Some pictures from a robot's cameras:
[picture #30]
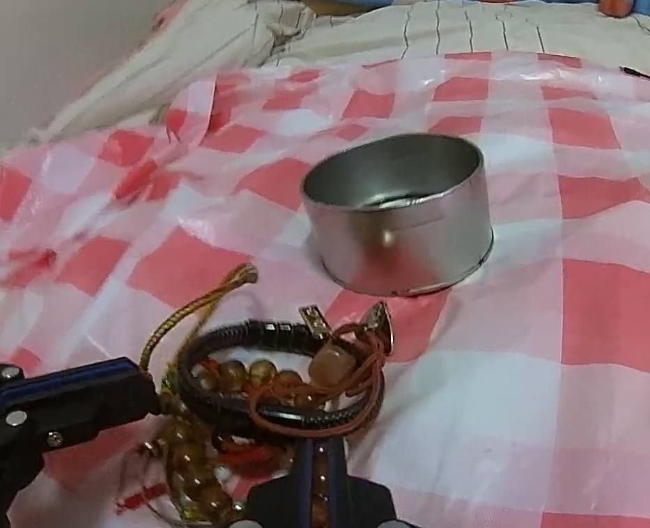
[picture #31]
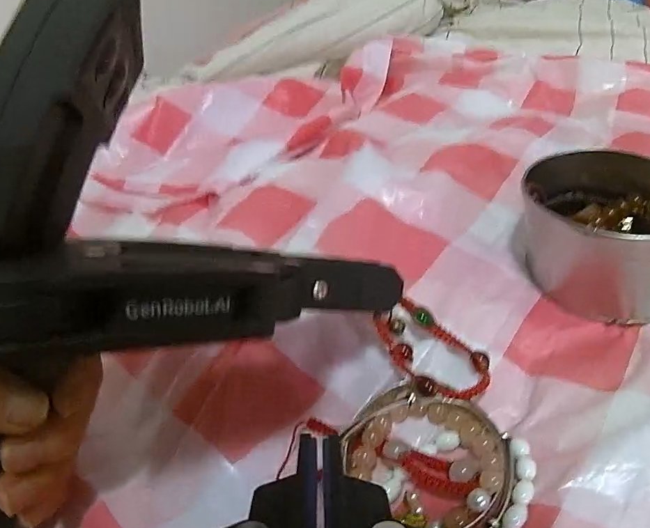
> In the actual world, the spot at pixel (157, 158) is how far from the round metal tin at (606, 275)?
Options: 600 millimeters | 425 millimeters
425 millimeters
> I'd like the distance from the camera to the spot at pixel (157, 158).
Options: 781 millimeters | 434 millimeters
434 millimeters
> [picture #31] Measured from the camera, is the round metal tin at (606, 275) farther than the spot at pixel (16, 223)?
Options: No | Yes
Yes
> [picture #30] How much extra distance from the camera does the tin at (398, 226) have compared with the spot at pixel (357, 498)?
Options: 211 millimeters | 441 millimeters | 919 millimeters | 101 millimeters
101 millimeters
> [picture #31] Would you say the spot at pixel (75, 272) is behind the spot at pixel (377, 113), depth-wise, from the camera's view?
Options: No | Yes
No
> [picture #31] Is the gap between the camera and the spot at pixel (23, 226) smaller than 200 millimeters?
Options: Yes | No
Yes
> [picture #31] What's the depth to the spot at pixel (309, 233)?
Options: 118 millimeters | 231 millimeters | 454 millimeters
231 millimeters
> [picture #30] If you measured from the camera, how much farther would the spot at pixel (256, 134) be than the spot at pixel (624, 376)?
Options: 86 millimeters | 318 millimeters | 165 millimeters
318 millimeters
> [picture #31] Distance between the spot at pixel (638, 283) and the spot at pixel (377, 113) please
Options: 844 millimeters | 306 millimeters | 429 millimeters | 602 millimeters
306 millimeters
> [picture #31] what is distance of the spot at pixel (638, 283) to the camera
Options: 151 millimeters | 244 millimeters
151 millimeters
